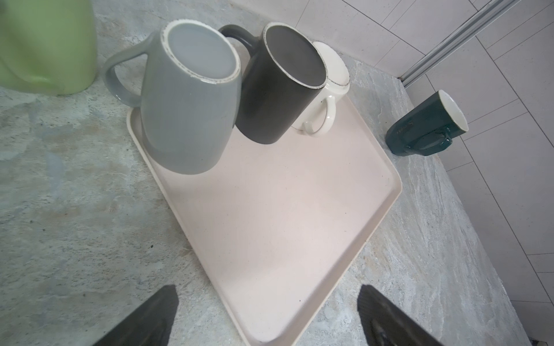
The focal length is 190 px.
Operator: Gripper's leading side when heading for the dark green mug at (422,133), camera view: right or left?
Robot: Right
Operator: If your gaze crosses the photo side to side and lands on the light green mug at (47,30) earlier than the white mug at (320,112), which edge is it heading toward, left or right?
Robot: Right
Operator: Would you agree or disagree with calling it a mistake to say the light green mug at (47,30) is right of the gripper from the camera's view?
Robot: Agree
Operator: After rotating the image a quarter turn to the left, would the dark green mug at (422,133) sit below or above the white mug at (320,112)?
Robot: Above
